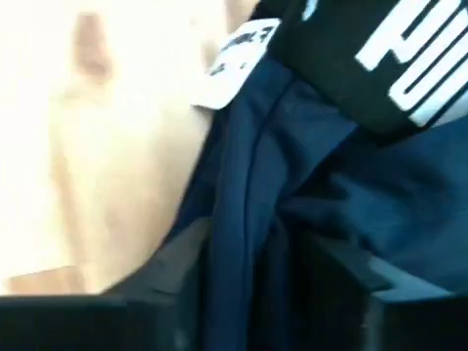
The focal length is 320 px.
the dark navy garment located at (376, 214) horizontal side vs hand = Right.
